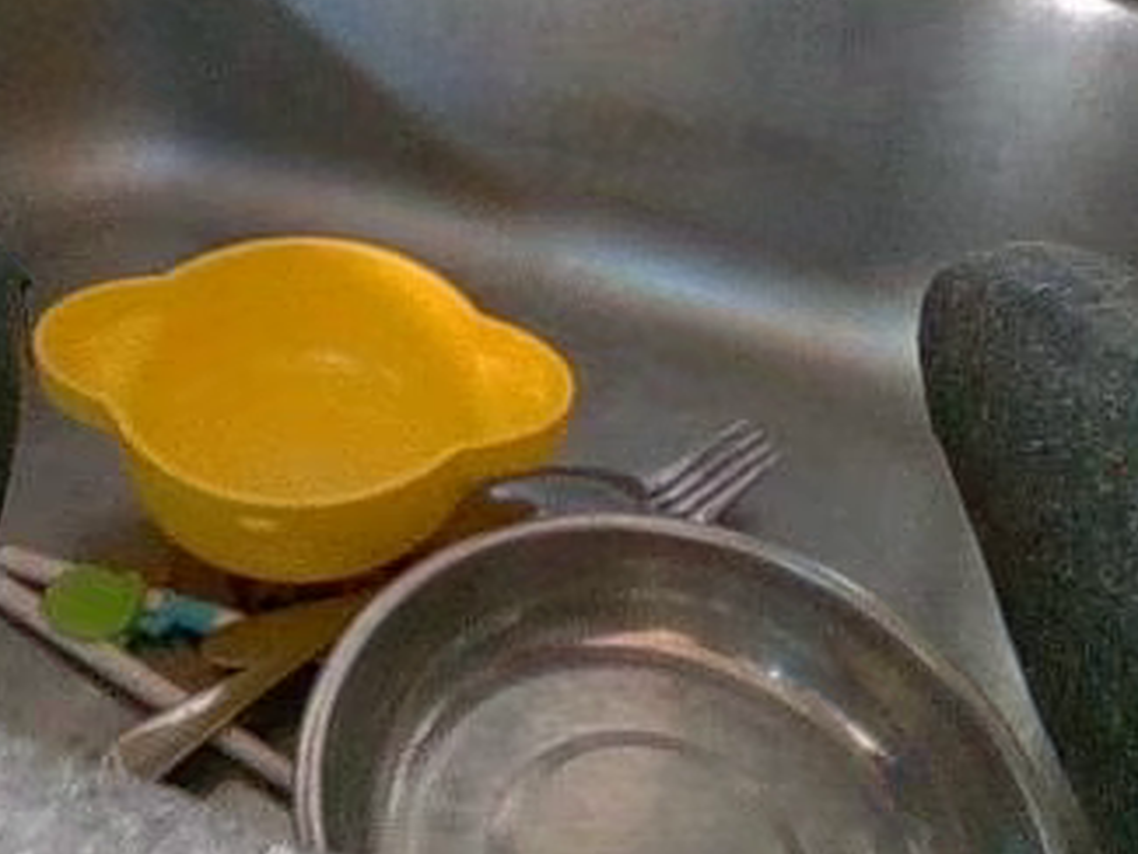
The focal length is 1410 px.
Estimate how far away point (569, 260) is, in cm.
46.6
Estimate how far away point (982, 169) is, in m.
0.393
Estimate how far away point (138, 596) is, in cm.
37.8
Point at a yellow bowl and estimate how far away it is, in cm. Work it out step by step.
Position in the image: (302, 393)
Edges: (130, 459), (532, 338)
Apparent span = √((532 - 130)² + (459 - 338)²) = 420 px
Real span ≈ 11.5 cm
Depth = focal length · real span / apparent span = 1410 · 11.5 / 420 = 38.6 cm
